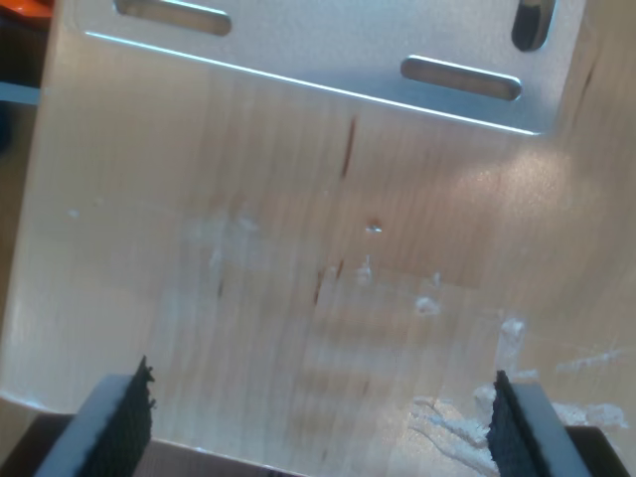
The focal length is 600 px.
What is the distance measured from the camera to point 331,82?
0.159 metres

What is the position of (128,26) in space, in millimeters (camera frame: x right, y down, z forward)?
(-51, -55, 160)

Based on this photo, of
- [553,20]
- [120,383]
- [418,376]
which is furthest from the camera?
[418,376]

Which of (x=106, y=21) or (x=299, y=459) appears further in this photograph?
(x=299, y=459)

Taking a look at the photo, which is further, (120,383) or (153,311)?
(153,311)

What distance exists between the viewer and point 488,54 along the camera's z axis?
15.5 cm

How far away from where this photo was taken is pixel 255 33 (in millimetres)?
157

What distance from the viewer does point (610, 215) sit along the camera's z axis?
0.166 metres

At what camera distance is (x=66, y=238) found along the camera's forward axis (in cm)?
17.6

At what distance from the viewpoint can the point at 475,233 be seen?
16.8cm

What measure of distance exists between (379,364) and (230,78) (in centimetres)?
9.1

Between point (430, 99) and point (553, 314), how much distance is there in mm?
69

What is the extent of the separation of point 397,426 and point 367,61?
0.104m

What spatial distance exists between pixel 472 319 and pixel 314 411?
2.11 inches

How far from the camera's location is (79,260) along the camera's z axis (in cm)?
17.6

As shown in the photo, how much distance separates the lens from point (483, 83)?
15.8 centimetres

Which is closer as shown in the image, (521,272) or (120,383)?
(120,383)

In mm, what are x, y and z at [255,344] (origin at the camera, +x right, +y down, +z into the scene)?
(-20, 32, 177)

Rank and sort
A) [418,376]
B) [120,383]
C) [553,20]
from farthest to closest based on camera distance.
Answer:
[418,376], [553,20], [120,383]

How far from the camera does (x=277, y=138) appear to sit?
167 millimetres

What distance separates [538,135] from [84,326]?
0.140 metres

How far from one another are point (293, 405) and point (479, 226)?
0.246 ft

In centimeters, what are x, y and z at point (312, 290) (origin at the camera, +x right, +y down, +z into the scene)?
(-0.4, 1.6, 17.3)
